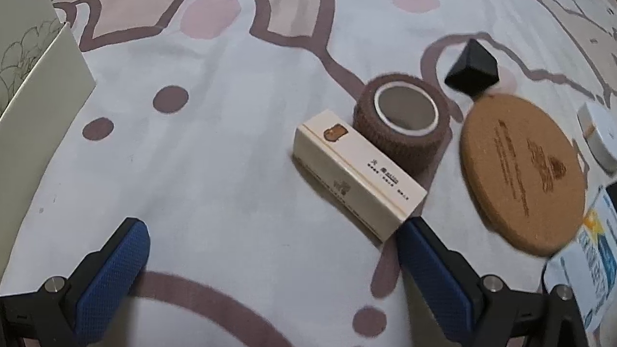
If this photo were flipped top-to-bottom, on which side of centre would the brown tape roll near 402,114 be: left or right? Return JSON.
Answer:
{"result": "right"}
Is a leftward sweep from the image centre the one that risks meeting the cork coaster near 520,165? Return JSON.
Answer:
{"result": "no"}
